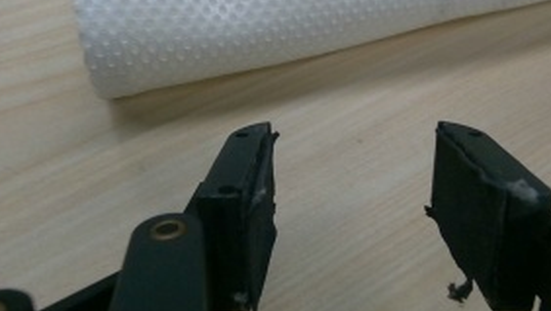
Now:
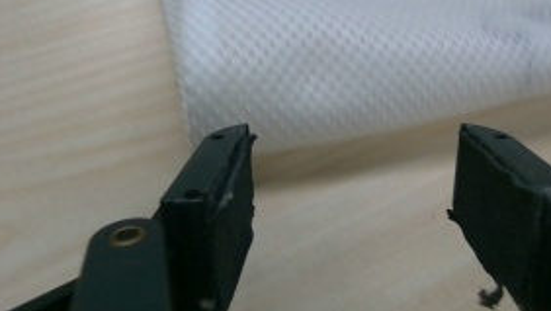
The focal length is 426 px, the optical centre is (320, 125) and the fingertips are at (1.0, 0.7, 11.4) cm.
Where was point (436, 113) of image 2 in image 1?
[358, 36]
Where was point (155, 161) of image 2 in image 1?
[63, 100]
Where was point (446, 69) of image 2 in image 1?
out of view
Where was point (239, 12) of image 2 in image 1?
out of view
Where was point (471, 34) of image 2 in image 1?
out of view
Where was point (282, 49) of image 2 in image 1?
out of view
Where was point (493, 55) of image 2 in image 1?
out of view
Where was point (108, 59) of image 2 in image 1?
out of view
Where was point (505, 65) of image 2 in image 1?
out of view
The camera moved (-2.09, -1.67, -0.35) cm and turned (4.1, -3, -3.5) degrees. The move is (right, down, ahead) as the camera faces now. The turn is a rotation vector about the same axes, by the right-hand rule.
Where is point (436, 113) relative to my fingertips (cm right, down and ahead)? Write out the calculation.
Match in image 1: (358, 36)
Lens distortion: small
Without the rotation = (358, 36) rotated by (-4.1, 3, 3.5) degrees = (384, 70)
Disparity in x = 384 − 436 = -52 px
Pixels from centre = 384 − 320 = 64 px
Depth = (focal length × move right − pixels from centre × move ahead) ÷ disparity = (426 × (-2.09) − 64 × (-0.35)) ÷ (-52) = (-890.34 − (-22.4)) ÷ (-52) = -867.94 ÷ (-52) = 16.7 cm
Right of the camera = (x − centre x) × depth ÷ focal length = (436 − 320) × 16.7 ÷ 426 = 4.5 cm
Down from the camera = (y − centre y) × depth ÷ focal length = (113 − 125) × 16.7 ÷ 426 = -0.5 cm
Offset = (right, down, depth) − fingertips = (4.5, -0.5, 16.7) − (1.0, 0.7, 11.4) = (3.5, -1.2, 5.3) cm
Would closing now pinch that exact spot? no
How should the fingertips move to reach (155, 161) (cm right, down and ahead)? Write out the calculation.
Match in image 1: (63, 100)
Lens distortion: small
Without the rotation = (63, 100) rotated by (-4.1, 3, 3.5) degrees = (94, 116)
Disparity in x = 94 − 155 = -61 px
Pixels from centre = 94 − 320 = -226 px
Depth = (focal length × move right − pixels from centre × move ahead) ÷ disparity = (426 × (-2.09) − (-226) × (-0.35)) ÷ (-61) = (-890.34 − 79.1) ÷ (-61) = -969.44 ÷ (-61) = 15.9 cm
Right of the camera = (x − centre x) × depth ÷ focal length = (155 − 320) × 15.9 ÷ 426 = -6.2 cm
Down from the camera = (y − centre y) × depth ÷ focal length = (161 − 125) × 15.9 ÷ 426 = 1.3 cm
Offset = (right, down, depth) − fingertips = (-6.2, 1.3, 15.9) − (1.0, 0.7, 11.4) = (-7.2, 0.6, 4.5) cm
Would closing now pinch that exact spot? no
